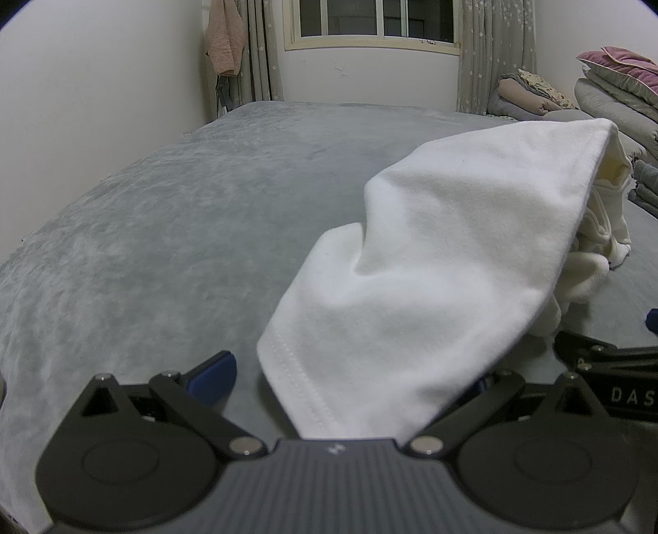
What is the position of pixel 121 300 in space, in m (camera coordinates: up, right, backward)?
(-0.013, -0.155, -0.178)

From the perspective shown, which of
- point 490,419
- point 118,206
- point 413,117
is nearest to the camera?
point 490,419

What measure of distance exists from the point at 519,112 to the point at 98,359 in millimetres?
2366

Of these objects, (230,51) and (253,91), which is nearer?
(230,51)

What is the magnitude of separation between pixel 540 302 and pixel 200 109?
255.3 centimetres

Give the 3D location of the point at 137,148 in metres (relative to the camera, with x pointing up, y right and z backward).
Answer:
(0.721, -1.086, -1.275)

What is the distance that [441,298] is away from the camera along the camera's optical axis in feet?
0.404

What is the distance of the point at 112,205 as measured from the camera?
31.8cm

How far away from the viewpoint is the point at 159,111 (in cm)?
142.2

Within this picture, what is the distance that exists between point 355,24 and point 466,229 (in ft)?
8.908

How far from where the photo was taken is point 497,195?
0.439 feet

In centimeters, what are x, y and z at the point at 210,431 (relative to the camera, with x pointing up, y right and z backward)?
(-3.7, -3.2, -6.6)

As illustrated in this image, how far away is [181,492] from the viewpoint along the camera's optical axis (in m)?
0.042

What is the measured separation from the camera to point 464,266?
0.131 metres

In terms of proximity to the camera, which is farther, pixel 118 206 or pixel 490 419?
pixel 118 206

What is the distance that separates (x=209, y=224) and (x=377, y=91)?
2.373 meters

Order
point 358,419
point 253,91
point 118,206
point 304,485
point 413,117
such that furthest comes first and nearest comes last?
point 253,91
point 413,117
point 118,206
point 358,419
point 304,485

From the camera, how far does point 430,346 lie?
0.113 m

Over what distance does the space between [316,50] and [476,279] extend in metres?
2.552

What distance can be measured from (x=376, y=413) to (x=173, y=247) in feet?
0.716

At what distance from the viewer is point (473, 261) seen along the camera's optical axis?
13.0 cm

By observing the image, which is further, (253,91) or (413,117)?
(253,91)

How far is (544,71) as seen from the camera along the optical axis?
1665mm
